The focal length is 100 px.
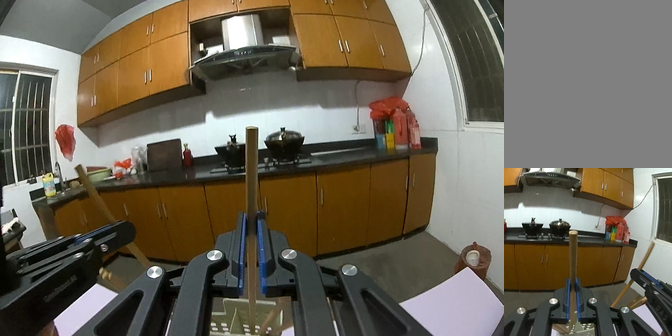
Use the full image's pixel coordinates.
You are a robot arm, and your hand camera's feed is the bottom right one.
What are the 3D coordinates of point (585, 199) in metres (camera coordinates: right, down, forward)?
(-0.023, -0.969, 1.746)

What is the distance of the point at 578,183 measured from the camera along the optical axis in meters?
1.300

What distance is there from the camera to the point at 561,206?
1.620 m

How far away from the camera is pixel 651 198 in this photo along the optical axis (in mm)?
1410

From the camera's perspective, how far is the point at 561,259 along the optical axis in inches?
50.64

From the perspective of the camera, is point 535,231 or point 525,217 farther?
point 525,217

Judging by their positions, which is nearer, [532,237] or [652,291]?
[652,291]

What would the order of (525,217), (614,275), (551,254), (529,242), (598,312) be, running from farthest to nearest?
1. (614,275)
2. (525,217)
3. (551,254)
4. (529,242)
5. (598,312)

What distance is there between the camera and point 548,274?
1272 millimetres

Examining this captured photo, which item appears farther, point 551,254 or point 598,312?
point 551,254

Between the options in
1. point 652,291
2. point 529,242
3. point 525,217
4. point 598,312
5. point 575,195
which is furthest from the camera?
point 575,195

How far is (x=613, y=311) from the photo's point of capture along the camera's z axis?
0.075 meters

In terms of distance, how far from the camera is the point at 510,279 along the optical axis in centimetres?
105.1

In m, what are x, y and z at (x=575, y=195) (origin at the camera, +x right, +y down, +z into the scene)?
(-0.179, -0.960, 1.565)

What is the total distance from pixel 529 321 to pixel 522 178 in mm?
1619

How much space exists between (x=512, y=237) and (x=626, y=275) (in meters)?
2.043

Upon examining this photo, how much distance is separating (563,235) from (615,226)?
1.015 metres

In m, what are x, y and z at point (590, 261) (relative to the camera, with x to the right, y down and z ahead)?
(0.042, 0.139, 1.483)

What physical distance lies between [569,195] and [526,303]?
1.809 meters

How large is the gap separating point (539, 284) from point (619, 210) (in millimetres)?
2111

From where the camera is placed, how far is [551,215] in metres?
1.588

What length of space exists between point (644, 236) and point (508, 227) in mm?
2315

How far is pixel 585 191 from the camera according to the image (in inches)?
53.42
